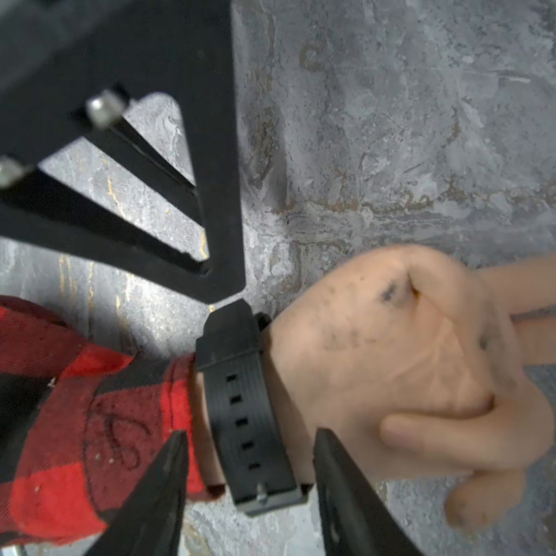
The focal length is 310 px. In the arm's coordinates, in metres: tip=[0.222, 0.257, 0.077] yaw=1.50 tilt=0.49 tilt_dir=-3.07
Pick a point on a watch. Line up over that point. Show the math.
Watch: at (265, 489)
Where the gripper would land: (258, 427)
Error right in the picture: about 0.003 m
Error up in the picture: about -0.023 m
Picture right, in the arm's axes = (cos(yaw), sin(yaw)) = (cos(1.50), sin(1.50)) = (0.071, 0.997)
Picture up, in the arm's axes = (-sin(yaw), cos(yaw)) = (-0.997, 0.071)
Move = error right * picture right + error up * picture up = 0.003 * (0.071, 0.997) + (-0.023) * (-0.997, 0.071) = (0.023, 0.001) m
Goal = tip + move = (0.222, 0.257) + (0.023, 0.001) = (0.245, 0.258) m
Distance to move = sqrt(0.023^2 + 0.001^2) = 0.023 m
Lined up to begin with (within 0.02 m)? 0.023 >= 0.02, so no
